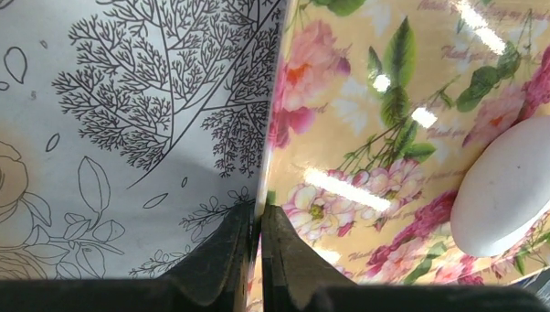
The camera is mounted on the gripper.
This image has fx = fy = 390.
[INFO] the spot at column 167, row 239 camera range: 14 centimetres
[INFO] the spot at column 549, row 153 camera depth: 18 centimetres
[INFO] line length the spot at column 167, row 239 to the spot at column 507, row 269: 26 centimetres
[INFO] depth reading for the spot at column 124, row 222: 13 centimetres
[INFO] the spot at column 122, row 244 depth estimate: 13 centimetres
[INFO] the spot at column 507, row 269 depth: 29 centimetres
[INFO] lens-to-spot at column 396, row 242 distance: 21 centimetres
